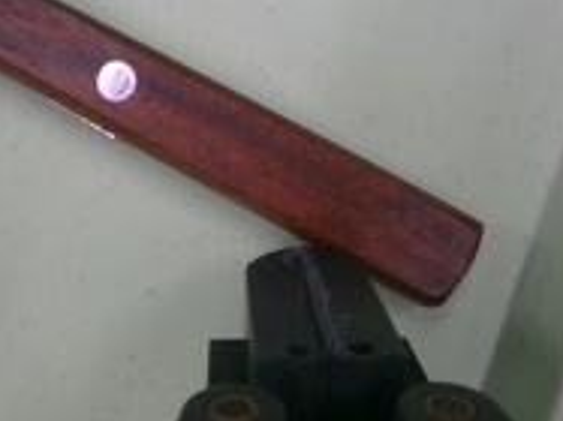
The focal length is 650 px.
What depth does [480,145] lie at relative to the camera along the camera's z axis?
11.7cm

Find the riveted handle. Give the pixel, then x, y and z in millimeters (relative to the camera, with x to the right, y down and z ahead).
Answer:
(212, 136), at (-11, -12, 106)

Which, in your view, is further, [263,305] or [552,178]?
[552,178]

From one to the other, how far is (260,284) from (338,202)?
0.02 metres

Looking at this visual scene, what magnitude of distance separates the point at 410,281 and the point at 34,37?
0.07 metres

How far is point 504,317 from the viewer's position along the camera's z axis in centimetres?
11.6

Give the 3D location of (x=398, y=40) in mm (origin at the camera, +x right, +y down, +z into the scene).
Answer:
(20, -29, 117)

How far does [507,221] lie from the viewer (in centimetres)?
11.6

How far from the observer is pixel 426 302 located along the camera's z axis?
4.33 inches

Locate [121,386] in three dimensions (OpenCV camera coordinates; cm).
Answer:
(-2.8, 3.1, 11.1)

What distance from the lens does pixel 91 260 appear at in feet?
0.36

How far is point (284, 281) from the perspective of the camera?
0.296 feet

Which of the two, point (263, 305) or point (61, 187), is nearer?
point (263, 305)

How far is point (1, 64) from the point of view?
10.4cm

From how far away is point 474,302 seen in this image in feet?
0.38

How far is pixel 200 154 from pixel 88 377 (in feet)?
0.14

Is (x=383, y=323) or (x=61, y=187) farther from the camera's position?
(x=61, y=187)
